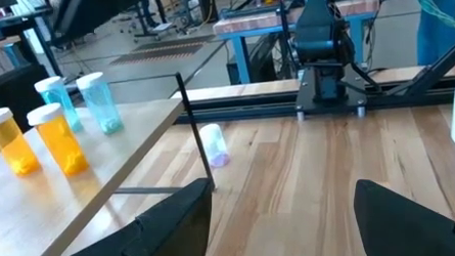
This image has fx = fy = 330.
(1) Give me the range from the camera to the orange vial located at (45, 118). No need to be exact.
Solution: Looks like 28 cm.
